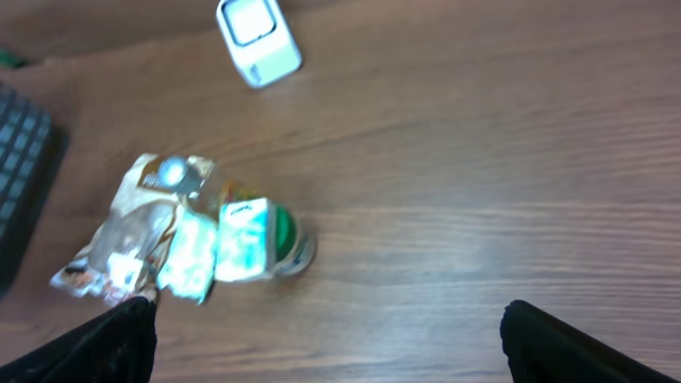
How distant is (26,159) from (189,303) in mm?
393

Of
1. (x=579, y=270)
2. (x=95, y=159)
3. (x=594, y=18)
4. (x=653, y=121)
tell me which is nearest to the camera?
(x=579, y=270)

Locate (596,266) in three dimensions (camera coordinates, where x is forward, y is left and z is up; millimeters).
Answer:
(325, -246, -73)

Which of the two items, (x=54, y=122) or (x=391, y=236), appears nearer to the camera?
(x=391, y=236)

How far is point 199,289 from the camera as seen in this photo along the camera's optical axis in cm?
42.0

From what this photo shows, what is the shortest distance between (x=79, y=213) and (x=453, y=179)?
22.94 inches

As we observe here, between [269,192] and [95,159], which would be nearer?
[269,192]

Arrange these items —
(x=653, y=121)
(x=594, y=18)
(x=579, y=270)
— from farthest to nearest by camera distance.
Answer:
(x=594, y=18)
(x=653, y=121)
(x=579, y=270)

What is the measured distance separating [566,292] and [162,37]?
78.6cm

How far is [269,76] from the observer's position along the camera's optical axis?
1.741 ft

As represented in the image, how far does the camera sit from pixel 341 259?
40.2 cm

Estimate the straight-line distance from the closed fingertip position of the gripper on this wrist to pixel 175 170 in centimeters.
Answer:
26.4

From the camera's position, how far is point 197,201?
0.341 metres

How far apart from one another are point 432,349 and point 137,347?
1.029 feet

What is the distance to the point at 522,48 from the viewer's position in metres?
0.437

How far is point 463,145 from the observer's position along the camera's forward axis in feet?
1.349

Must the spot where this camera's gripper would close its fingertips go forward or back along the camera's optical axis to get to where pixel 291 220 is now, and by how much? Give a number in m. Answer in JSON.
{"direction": "forward", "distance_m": 0.261}

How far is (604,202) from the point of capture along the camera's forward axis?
34.4 cm

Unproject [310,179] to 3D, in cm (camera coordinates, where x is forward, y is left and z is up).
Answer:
(45.5, 3.6, 1.4)

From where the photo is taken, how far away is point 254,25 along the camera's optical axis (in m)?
0.499

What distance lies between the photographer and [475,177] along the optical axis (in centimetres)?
39.2

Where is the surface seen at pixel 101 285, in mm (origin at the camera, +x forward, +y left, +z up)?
(453, 312, -127)

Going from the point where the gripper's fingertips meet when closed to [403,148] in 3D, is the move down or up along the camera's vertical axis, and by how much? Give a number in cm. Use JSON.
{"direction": "up", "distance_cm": 8.7}

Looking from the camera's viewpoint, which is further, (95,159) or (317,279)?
(95,159)

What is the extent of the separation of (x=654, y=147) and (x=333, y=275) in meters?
0.362

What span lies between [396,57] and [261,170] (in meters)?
0.250

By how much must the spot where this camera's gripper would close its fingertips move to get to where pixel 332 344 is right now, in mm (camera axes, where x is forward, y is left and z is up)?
(273, 5, -130)
